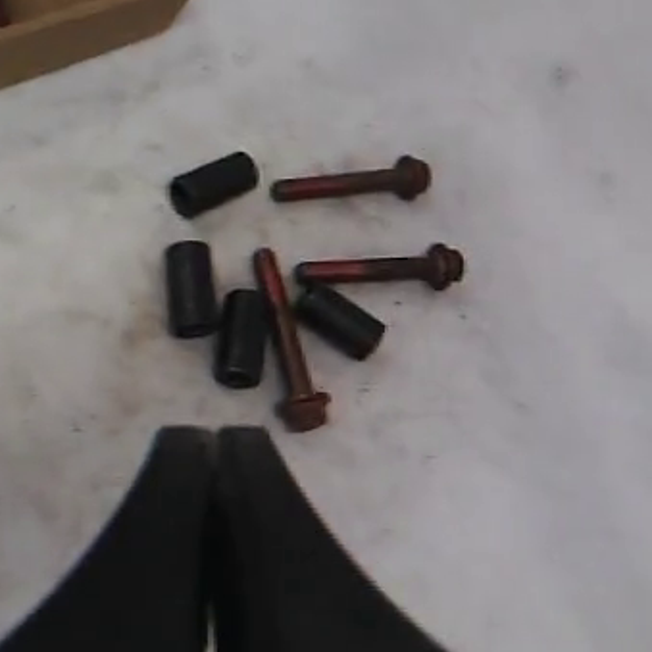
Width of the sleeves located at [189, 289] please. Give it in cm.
Around 1.8 cm

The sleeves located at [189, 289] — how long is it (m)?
Around 0.036 m

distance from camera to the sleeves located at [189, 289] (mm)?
Around 348 mm

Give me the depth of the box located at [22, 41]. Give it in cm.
Around 35.3 cm

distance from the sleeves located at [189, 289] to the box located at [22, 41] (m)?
Around 0.111 m

